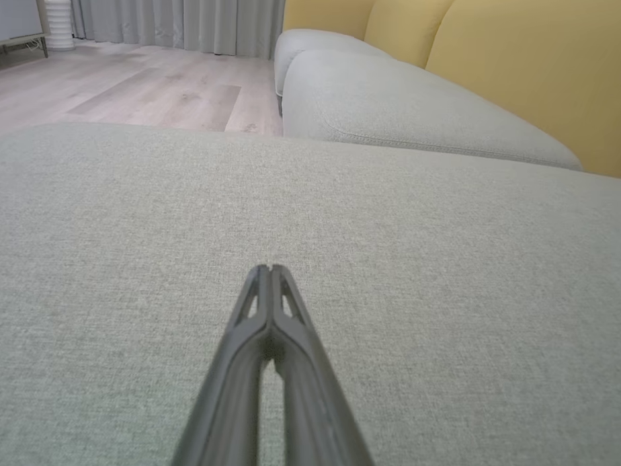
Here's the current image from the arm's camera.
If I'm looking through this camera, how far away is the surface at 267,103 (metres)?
1.98 m

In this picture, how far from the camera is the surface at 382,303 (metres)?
0.19 m

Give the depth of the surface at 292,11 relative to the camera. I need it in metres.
2.52 m

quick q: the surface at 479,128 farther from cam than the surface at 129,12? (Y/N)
N

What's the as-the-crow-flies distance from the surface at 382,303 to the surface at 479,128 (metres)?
0.63 m

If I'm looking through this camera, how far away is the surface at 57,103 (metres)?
1.47 m

